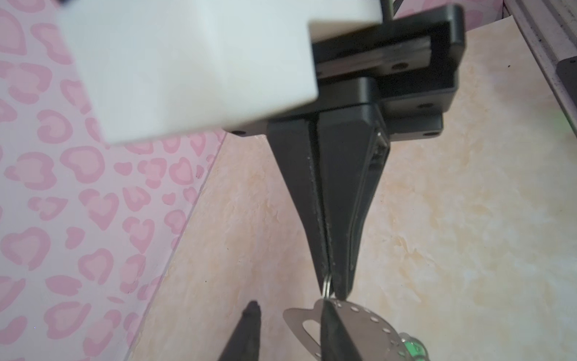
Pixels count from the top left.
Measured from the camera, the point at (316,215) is 10.6 centimetres away.
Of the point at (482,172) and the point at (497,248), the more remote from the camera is the point at (482,172).
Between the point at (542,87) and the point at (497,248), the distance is 25.0 centimetres.
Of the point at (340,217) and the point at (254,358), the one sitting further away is the point at (340,217).
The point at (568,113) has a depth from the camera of 32.4 centimetres.
